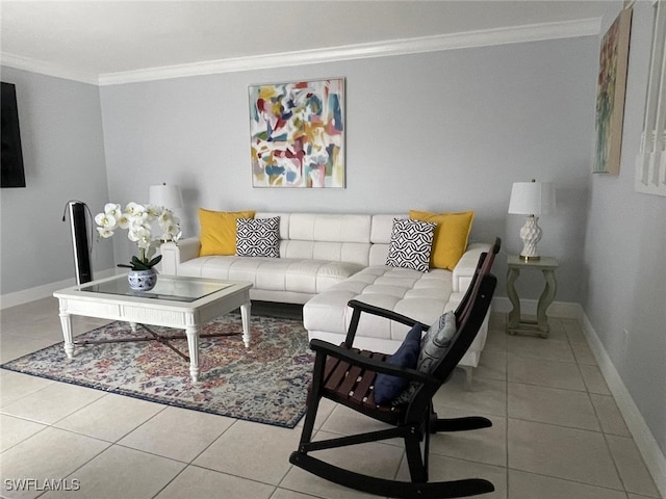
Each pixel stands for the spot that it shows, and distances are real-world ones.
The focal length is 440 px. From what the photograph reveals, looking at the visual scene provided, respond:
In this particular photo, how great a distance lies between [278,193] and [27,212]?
252 cm

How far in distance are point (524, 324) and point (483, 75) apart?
6.95 feet

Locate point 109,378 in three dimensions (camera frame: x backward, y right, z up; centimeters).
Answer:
(-274, -138, -80)

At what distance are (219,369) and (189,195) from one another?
2.72m

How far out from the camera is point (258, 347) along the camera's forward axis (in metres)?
3.19

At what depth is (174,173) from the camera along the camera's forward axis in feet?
16.6

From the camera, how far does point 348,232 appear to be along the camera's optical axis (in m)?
4.10

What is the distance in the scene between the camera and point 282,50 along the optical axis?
165 inches

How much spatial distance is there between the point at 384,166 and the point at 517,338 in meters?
1.92

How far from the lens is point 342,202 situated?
4.43 m

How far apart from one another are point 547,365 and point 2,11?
439 centimetres

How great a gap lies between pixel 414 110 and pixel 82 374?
11.0 feet

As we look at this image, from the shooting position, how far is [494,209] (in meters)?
3.92

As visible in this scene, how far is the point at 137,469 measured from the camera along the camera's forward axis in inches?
74.8

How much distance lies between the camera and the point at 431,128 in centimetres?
401

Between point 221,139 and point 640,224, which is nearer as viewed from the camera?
point 640,224

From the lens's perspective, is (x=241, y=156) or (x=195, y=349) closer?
(x=195, y=349)

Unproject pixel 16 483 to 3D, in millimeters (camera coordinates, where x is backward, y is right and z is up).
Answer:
(-1817, -1296, -960)

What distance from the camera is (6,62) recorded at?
165 inches

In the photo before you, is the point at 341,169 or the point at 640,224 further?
the point at 341,169

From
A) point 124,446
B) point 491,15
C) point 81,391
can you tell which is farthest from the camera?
point 491,15

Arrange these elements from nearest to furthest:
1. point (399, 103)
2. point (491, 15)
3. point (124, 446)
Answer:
point (124, 446)
point (491, 15)
point (399, 103)

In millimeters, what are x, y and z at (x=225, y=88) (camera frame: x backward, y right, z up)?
(-4676, -1133, 1691)
